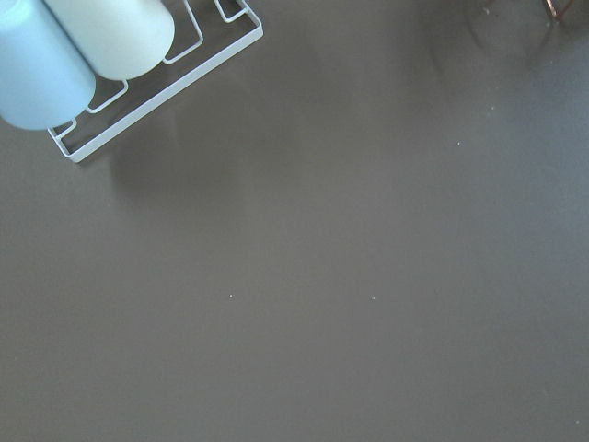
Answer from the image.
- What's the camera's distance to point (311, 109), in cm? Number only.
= 41.7
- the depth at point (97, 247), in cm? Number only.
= 39.7
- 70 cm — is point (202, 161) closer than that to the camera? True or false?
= True.
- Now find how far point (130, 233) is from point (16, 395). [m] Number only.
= 0.169
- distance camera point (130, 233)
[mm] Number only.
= 398
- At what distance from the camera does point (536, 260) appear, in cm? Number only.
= 37.1
